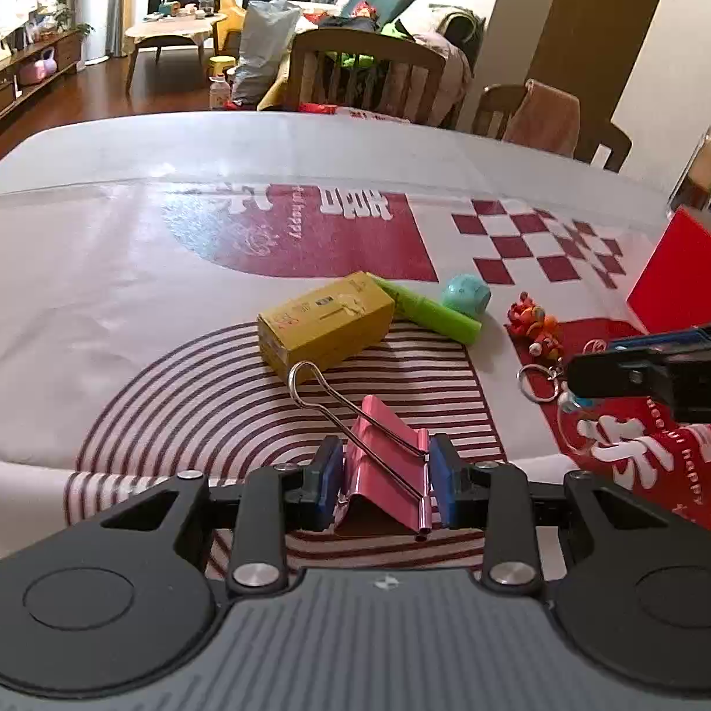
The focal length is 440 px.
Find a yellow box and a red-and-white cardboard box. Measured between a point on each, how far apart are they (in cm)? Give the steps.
Yellow box: pixel (342, 317), depth ≈ 22.4 cm
Red-and-white cardboard box: pixel (709, 272), depth ≈ 26.5 cm
Offset across the image ≈ 27.4 cm
Depth offset = 26.5 − 22.4 = 4.1 cm
Distance = √(offset across the image² + depth offset²) = √(27.4² + 4.1²) = 27.7 cm
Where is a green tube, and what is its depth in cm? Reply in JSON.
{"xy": [424, 312], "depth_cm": 26.6}
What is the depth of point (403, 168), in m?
0.433
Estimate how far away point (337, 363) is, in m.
0.241
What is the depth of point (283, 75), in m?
1.713
